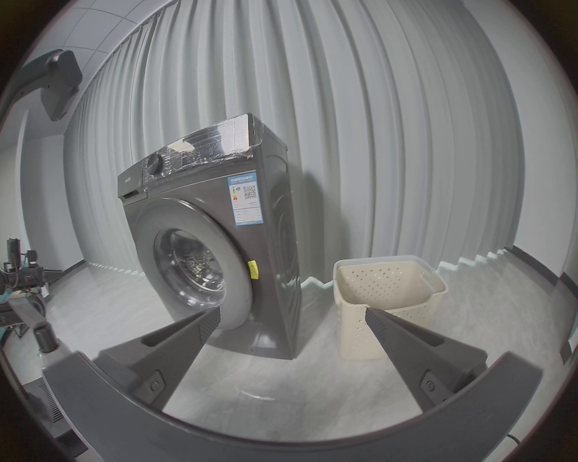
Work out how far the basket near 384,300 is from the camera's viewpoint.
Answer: 63.6 cm
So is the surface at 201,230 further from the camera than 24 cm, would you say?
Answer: Yes
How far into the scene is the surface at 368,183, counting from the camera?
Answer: 77.1 cm
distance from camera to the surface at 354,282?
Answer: 63.0 cm
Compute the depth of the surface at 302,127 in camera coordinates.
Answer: 72.6 cm
